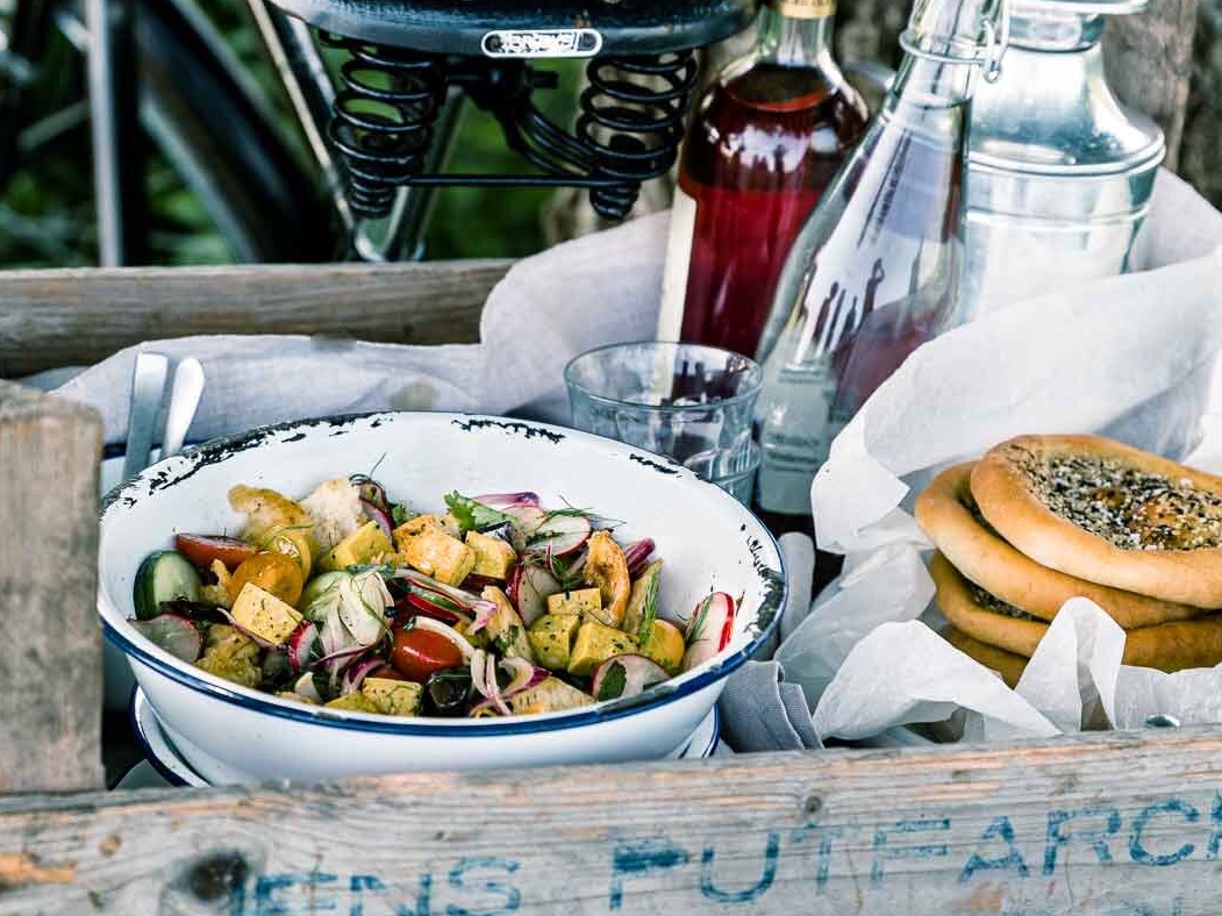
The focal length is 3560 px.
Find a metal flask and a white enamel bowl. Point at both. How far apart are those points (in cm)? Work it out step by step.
Metal flask: pixel (1055, 142), depth: about 154.4 cm
White enamel bowl: pixel (420, 481), depth: about 145.1 cm
Difference across the image: about 30.8 cm
Depth difference = 154.4 - 145.1 = 9.3 cm
Distance = sqrt(difference across the image^2 + depth difference^2) = sqrt(30.8^2 + 9.3^2) = 32.2 cm
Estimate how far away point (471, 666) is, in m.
1.309
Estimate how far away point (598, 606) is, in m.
1.355
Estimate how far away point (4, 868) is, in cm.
118.6
